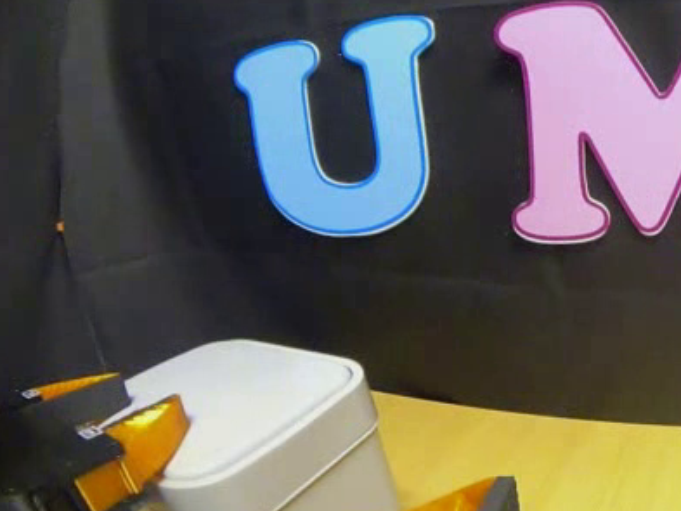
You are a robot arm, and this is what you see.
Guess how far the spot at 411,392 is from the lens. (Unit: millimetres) Approximately 869 mm.
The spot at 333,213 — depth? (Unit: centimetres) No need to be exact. It's roughly 77 cm from the lens.
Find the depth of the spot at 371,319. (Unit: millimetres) Depth: 834 mm.
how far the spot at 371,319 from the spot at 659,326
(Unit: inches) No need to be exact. The distance is about 17 in.
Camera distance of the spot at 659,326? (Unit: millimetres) 570 mm, roughly.
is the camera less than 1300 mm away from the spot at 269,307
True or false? true
